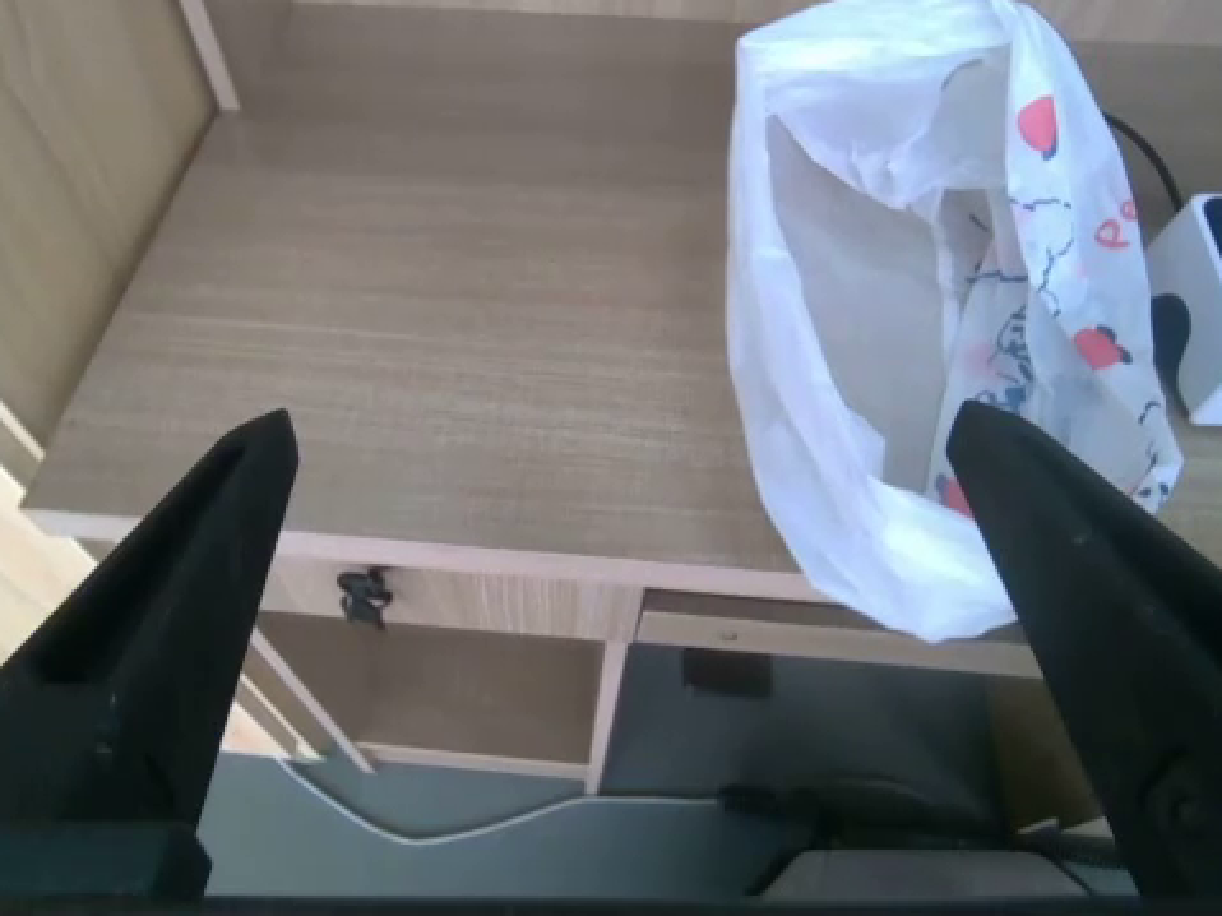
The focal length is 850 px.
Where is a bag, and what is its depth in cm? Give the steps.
Pixel: (924, 302)
Edges: (728, 350), (1147, 273)
Apparent span = sqrt((1147 - 728)^2 + (350 - 273)^2) = 426 px
Real span: about 21.6 cm
Depth = focal length * real span / apparent span = 850 * 21.6 / 426 = 43.1 cm
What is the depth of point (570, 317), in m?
0.476
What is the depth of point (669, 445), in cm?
42.9
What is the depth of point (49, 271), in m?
0.442
